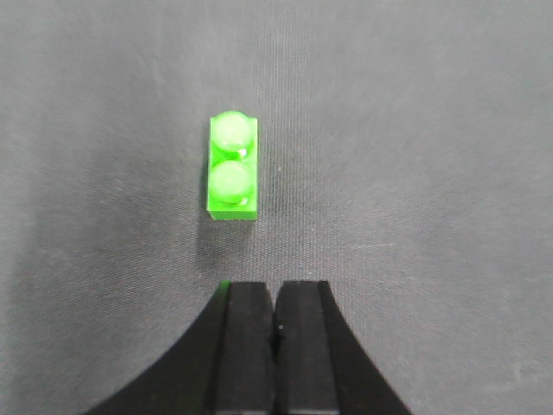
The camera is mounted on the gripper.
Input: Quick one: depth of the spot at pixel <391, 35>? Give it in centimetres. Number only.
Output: 32.4
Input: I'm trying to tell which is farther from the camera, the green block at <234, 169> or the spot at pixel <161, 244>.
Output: spot at pixel <161, 244>
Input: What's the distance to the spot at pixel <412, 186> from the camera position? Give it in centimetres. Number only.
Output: 29.5
